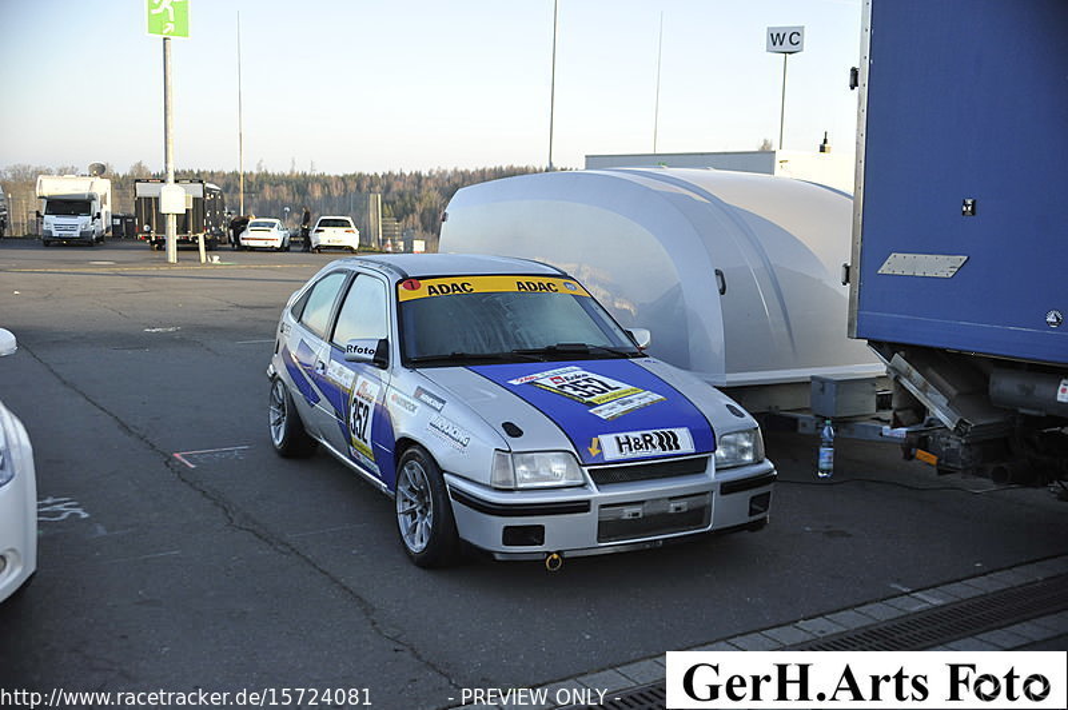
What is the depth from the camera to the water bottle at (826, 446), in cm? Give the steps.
Edges: (828, 420), (824, 479)
Real size parallel to the image plane ≈ 39.8 cm
Size in the image = sqrt((828 - 824)^2 + (479 - 420)^2) = 59 px
Focal length ≈ 1040 px
Depth = focal length * real size / size in the image = 1040 * 39.8 / 59 = 701.6 cm
